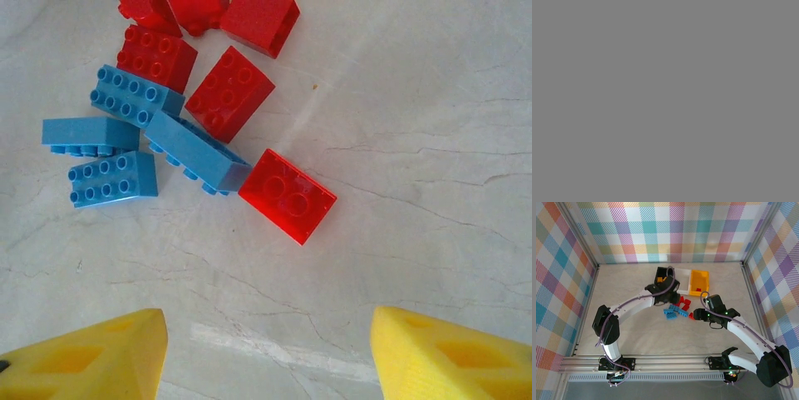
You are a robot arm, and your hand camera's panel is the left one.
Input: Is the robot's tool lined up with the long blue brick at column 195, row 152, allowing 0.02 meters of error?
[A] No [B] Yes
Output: A
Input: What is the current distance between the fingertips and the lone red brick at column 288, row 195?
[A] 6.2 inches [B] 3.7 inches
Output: B
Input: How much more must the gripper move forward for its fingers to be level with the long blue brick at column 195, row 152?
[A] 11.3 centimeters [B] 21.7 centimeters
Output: A
